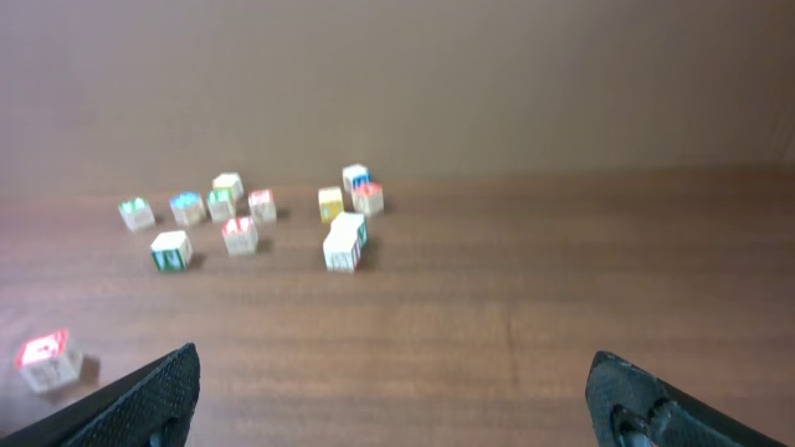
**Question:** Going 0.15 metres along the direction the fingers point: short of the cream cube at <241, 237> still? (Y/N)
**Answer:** Y

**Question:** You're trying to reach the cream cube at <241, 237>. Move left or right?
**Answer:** left

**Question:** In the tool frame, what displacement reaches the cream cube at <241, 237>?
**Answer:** left by 0.176 metres, then down by 0.135 metres, then forward by 0.337 metres

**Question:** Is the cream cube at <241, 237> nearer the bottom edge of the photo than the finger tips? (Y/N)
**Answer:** N

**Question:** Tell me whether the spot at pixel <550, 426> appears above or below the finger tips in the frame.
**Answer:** below

